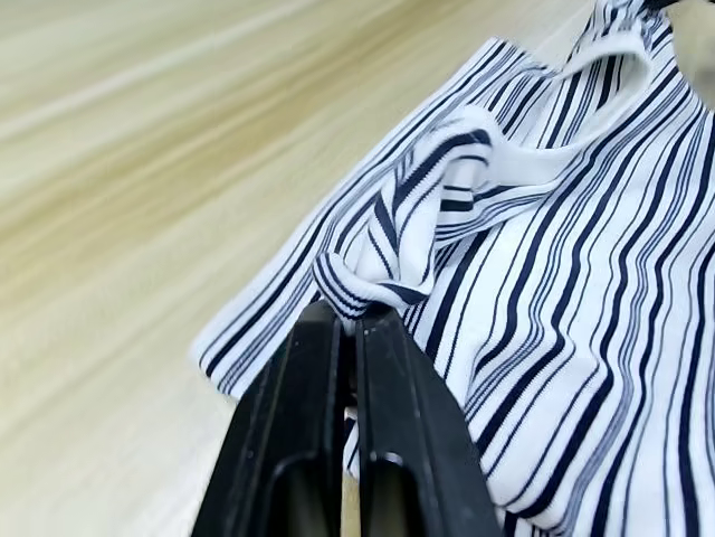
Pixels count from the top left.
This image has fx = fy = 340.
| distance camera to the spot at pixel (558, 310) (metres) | 0.133 |
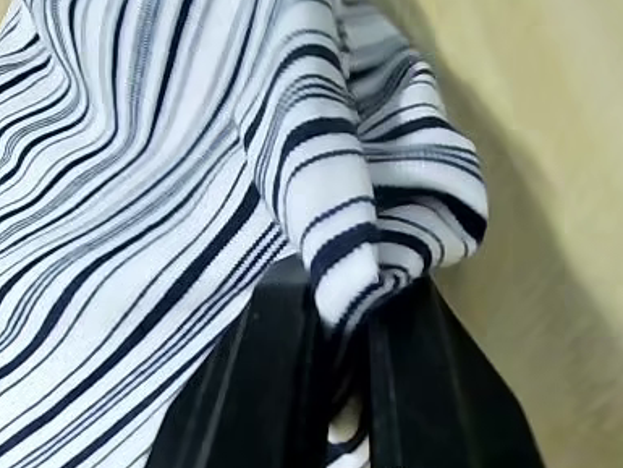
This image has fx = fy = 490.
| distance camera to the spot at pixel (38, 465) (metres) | 0.137 |
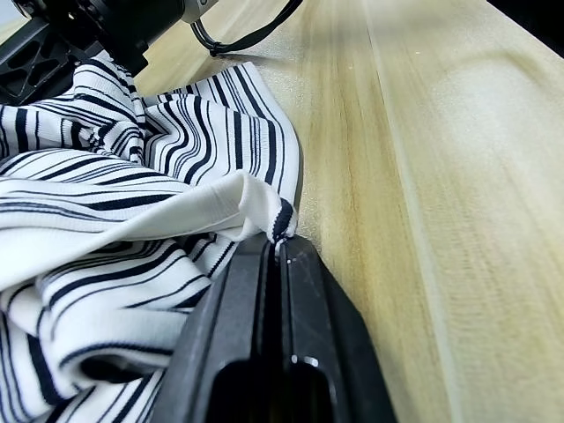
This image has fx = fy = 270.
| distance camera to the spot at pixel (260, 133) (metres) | 0.146 |
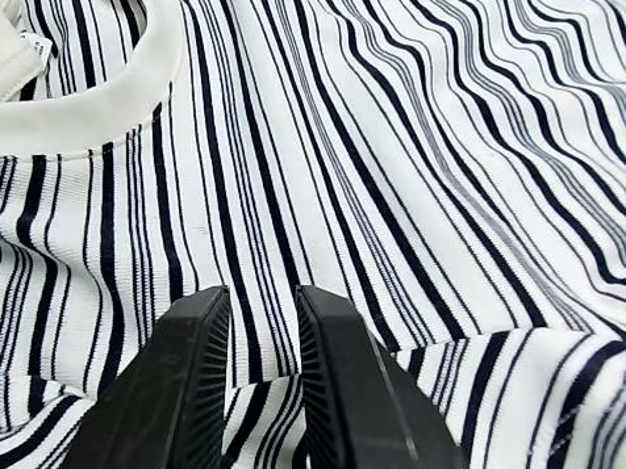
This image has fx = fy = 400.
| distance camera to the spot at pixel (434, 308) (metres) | 0.125 |
